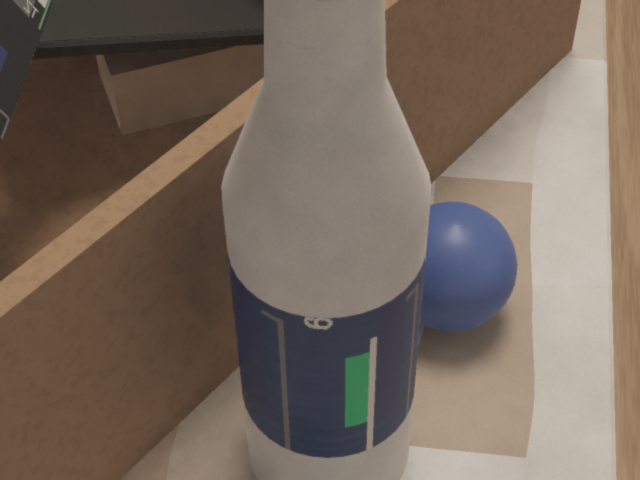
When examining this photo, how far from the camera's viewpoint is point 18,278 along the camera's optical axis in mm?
338

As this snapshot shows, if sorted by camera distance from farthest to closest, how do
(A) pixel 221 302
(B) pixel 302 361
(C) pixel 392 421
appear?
(A) pixel 221 302
(C) pixel 392 421
(B) pixel 302 361

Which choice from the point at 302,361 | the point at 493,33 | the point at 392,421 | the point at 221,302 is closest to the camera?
the point at 302,361

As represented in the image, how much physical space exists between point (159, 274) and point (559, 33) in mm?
271

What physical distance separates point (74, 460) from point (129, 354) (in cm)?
4.1

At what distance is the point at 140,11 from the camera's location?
49.1cm

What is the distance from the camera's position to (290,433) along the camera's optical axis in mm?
384

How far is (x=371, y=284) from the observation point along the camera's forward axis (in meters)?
0.327

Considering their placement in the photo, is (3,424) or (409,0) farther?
(409,0)

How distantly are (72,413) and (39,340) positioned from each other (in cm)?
4.3

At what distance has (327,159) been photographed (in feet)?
0.990

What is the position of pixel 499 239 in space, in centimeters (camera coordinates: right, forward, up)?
(6.8, 44.7, 0.0)

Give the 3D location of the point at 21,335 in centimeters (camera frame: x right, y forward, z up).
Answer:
(-8.7, 34.1, -2.8)

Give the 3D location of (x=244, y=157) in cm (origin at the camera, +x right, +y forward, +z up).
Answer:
(-2.0, 31.8, 2.2)

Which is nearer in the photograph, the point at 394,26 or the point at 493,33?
the point at 394,26

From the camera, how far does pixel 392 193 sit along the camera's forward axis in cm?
31.4

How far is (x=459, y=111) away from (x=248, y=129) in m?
0.217

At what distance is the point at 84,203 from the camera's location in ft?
1.705

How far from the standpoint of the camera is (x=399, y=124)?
1.027 ft

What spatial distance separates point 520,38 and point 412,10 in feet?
0.363

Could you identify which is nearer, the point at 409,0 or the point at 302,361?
the point at 302,361

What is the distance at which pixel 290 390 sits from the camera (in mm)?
365

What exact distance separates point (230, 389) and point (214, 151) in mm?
119
